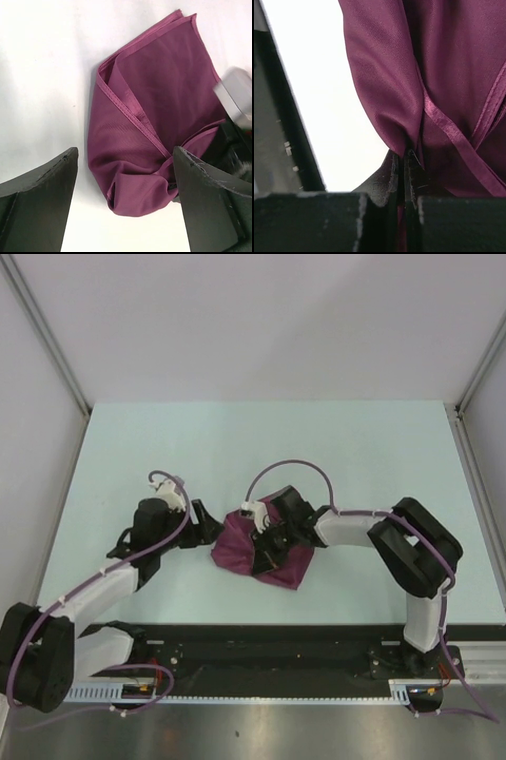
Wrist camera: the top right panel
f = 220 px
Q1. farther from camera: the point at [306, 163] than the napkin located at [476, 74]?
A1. Yes.

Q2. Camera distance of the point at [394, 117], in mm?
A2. 126 mm.

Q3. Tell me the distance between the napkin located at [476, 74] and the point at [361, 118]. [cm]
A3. 10 cm.

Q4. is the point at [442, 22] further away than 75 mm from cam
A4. Yes.

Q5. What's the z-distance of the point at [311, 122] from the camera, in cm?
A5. 23 cm.

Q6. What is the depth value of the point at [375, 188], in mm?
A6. 83 mm.

